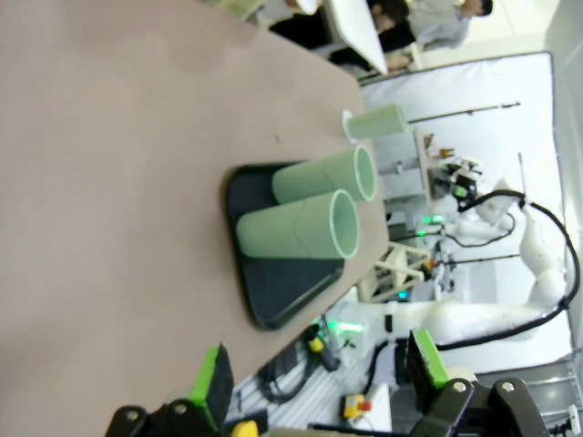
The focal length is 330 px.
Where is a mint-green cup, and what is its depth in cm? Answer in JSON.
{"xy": [312, 228], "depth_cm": 39.4}
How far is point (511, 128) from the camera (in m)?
2.503
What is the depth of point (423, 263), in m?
2.281
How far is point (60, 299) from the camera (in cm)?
25.5
